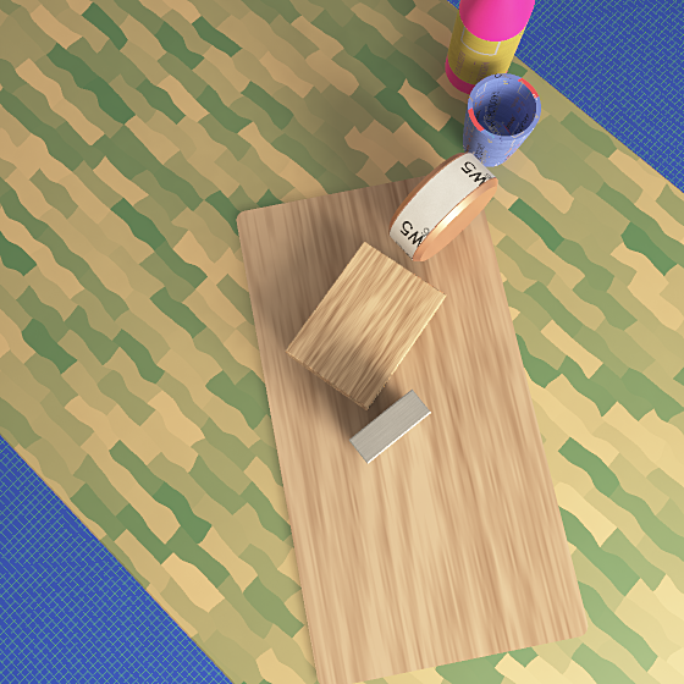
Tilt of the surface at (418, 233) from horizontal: 56°
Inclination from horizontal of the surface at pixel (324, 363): 0°
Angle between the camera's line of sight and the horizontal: 80°
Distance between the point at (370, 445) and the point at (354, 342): 3.4 inches
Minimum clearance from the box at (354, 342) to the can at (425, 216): 0.3 inches
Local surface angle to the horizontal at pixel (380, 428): 0°
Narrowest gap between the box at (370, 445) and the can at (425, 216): 4.0 inches
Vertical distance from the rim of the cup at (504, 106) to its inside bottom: 2.0 inches
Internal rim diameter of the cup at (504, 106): 1.9 inches
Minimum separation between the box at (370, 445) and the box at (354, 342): 0.4 inches
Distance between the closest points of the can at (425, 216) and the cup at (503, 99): 0.7 inches
